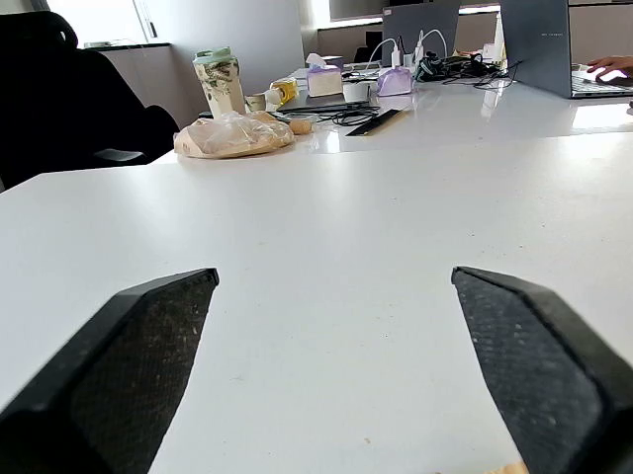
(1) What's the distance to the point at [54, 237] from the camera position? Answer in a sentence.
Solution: Measured from the camera, the point at [54, 237] is 0.347 m away.
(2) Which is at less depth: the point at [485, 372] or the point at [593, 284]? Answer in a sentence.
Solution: Of the point at [593, 284] and the point at [485, 372], the one nearer the lens is the point at [485, 372].
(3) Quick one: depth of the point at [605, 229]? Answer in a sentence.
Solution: From the lens, the point at [605, 229] is about 0.260 m away.
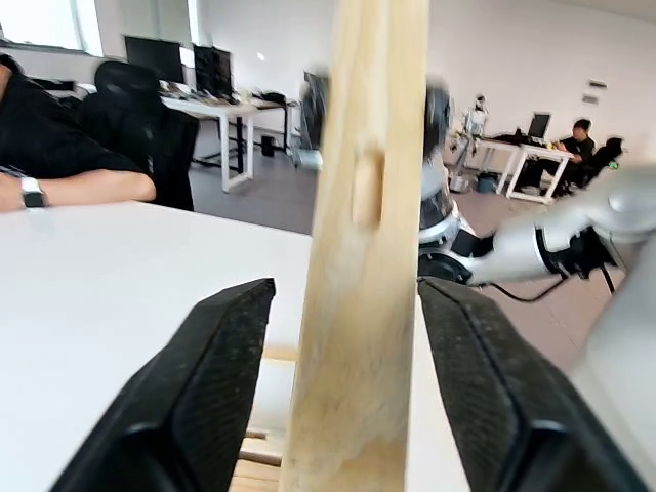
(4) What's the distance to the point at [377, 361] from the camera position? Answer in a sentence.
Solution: Measured from the camera, the point at [377, 361] is 0.093 m away.
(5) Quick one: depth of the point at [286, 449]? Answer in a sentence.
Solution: From the lens, the point at [286, 449] is about 0.093 m away.
